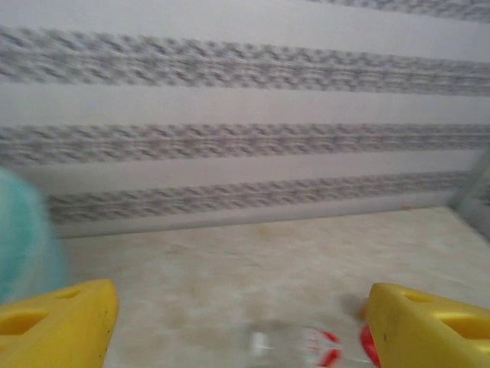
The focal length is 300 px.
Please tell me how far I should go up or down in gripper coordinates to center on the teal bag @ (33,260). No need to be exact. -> down 66 millimeters
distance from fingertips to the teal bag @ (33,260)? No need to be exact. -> 186 millimeters
